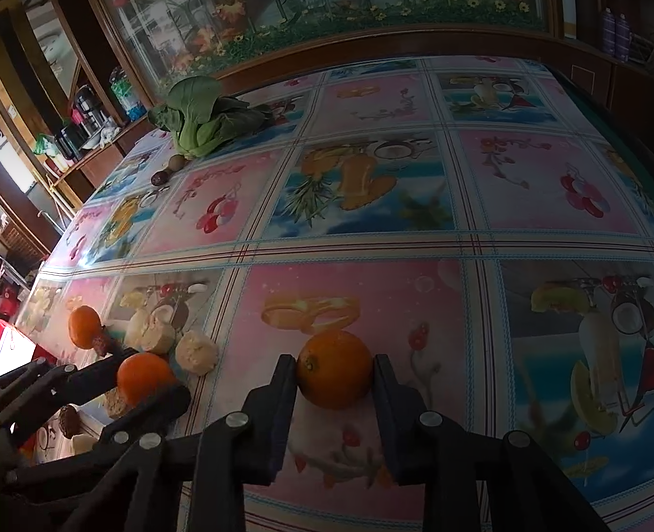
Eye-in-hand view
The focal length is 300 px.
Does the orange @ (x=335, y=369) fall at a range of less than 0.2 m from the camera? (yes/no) yes
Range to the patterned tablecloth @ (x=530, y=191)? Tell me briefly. Approximately 0.156 m.
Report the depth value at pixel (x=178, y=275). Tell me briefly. It's roughly 0.194 m from the lens.
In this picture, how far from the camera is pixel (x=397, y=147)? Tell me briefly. Its depth is about 0.219 m.
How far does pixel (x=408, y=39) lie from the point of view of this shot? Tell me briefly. Its depth is about 0.769 m.
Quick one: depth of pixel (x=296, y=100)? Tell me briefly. Roughly 0.337 m.
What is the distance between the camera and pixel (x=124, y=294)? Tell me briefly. 0.203 m.
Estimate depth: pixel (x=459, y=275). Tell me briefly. Somewhere near 0.135 m.
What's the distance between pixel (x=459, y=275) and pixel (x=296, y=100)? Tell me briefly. 0.314 m
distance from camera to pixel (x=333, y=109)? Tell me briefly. Around 0.297 m.
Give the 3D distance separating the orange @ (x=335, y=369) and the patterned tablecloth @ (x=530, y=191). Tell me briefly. My estimate is 0.165 m.
